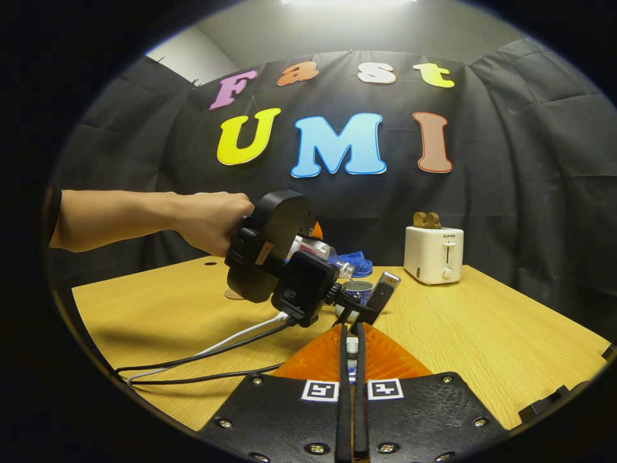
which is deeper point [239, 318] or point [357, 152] point [357, 152]
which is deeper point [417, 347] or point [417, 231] point [417, 231]
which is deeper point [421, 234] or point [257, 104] point [257, 104]
